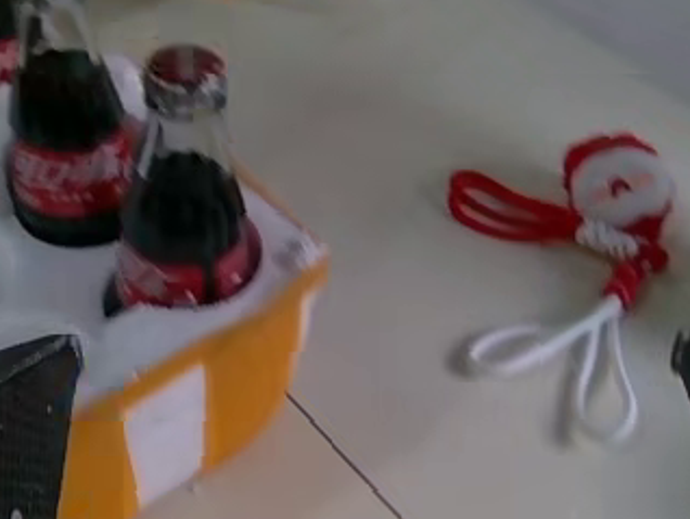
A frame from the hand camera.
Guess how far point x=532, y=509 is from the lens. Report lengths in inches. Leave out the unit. 15.0
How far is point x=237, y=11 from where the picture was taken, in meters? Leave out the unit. 0.639
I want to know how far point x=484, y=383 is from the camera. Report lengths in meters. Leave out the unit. 0.428
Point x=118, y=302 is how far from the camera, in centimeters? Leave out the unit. 33.8
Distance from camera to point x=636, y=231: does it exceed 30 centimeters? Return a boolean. true
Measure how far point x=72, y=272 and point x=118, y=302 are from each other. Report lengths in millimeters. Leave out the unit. 29
